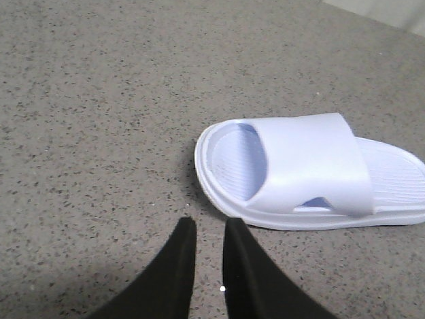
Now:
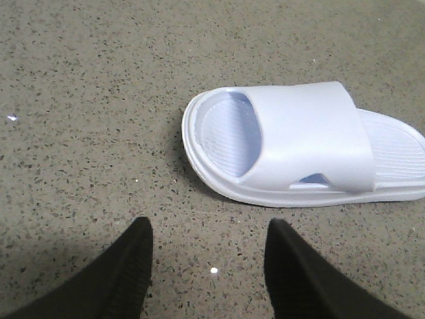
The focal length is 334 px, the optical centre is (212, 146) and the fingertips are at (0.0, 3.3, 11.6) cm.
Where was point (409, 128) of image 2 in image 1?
[410, 155]
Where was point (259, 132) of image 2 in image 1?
[265, 159]
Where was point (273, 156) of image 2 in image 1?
[278, 181]
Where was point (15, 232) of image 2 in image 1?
[45, 250]
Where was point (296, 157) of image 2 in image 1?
[299, 182]
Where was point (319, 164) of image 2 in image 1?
[321, 188]
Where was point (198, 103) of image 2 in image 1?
[210, 133]
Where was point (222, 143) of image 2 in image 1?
[231, 170]
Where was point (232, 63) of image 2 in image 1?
[241, 97]
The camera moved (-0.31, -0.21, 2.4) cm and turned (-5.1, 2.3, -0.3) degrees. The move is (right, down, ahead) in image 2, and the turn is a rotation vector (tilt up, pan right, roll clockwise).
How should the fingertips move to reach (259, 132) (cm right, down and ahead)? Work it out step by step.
In image 1: (265, 159)
Lens distortion: small
Without the rotation = (265, 159) rotated by (5.1, -2.3, 0.3) degrees = (251, 129)
Parallax in x = 251 - 259 = -8 px, too small to triangulate
Depth ≈ 23.7 cm
Right of the camera = (x - centre x) × depth / focal length = (259 - 212) × 23.7 / 334 = 3.3 cm
Down from the camera = (y - centre y) × depth / focal length = (132 - 146) × 23.7 / 334 = -1.0 cm
Offset = (right, down, depth) - fingertips = (3.3, -1.0, 23.7) - (0.0, 3.3, 11.6) = (3.3, -4.3, 12.1) cm
Would closing now pinch that exact spot? no
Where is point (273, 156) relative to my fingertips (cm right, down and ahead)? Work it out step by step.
In image 1: (278, 181)
Lens distortion: small
Without the rotation = (278, 181) rotated by (5.1, -2.3, 0.3) degrees = (264, 151)
Parallax in x = 264 - 273 = -9 px, too small to triangulate
Depth ≈ 21.5 cm
Right of the camera = (x - centre x) × depth / focal length = (273 - 212) × 21.5 / 334 = 3.9 cm
Down from the camera = (y - centre y) × depth / focal length = (156 - 146) × 21.5 / 334 = 0.6 cm
Offset = (right, down, depth) - fingertips = (3.9, 0.6, 21.5) - (0.0, 3.3, 11.6) = (3.9, -2.7, 9.9) cm
Would closing now pinch that exact spot? no
